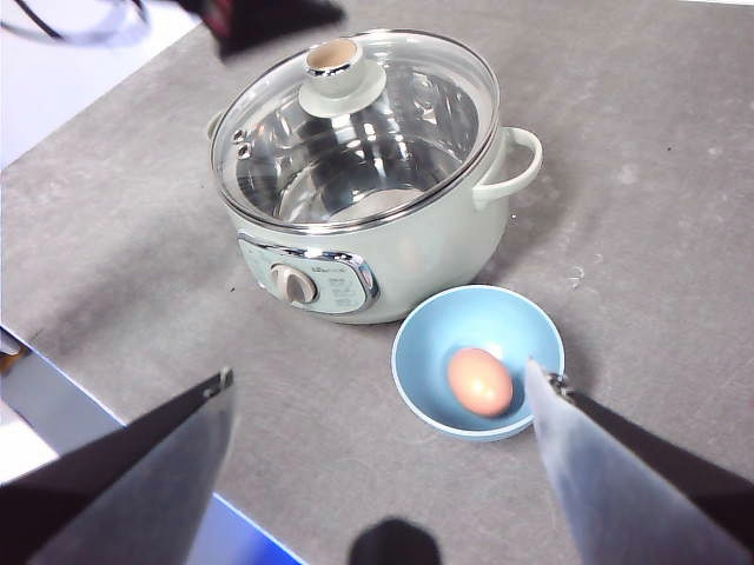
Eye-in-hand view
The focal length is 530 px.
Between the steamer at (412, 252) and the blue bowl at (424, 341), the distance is 2.9 inches.
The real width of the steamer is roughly 9.0 inches.
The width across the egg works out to 2.1 inches.
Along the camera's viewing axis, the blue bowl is 16.3 inches out.
